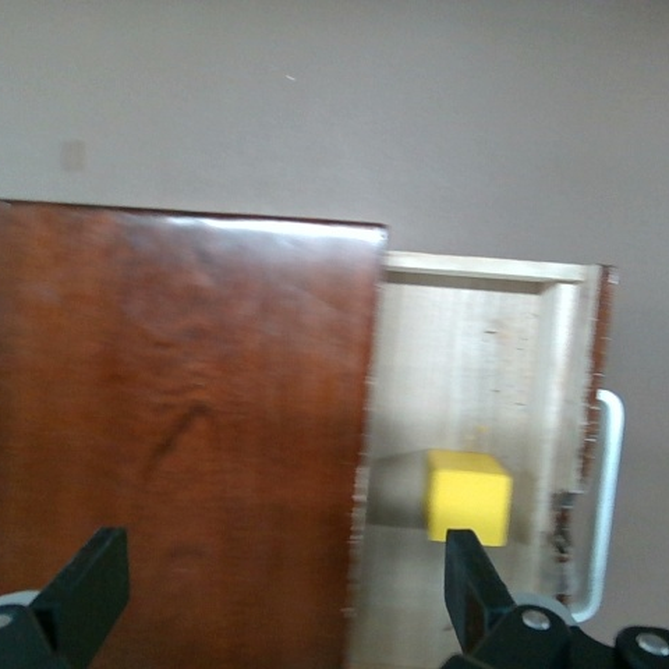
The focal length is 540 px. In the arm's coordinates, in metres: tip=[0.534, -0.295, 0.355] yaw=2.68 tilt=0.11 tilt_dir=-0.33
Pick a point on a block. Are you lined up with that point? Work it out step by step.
Block: at (470, 487)
Spot straight below the gripper: (332, 420)
Gap right in the image ≈ 0.086 m
Gap up in the image ≈ -0.053 m
Image right, in the arm's axes = (cos(yaw), sin(yaw)) = (cos(2.68), sin(2.68)) = (-0.895, 0.445)
Image up, in the arm's axes = (-sin(yaw), cos(yaw)) = (-0.445, -0.895)
Move = gap right × image right + gap up × image up = 0.086 × (-0.895, 0.445) + (-0.053) × (-0.445, -0.895) = (-0.053, 0.086) m
New position = tip + move = (0.534, -0.295) + (-0.053, 0.086) = (0.481, -0.209) m
Distance to move = √((-0.053)² + 0.086²) = 0.101 m
Lined up (within 0.02 m)? 0.101 ≥ 0.02, so no
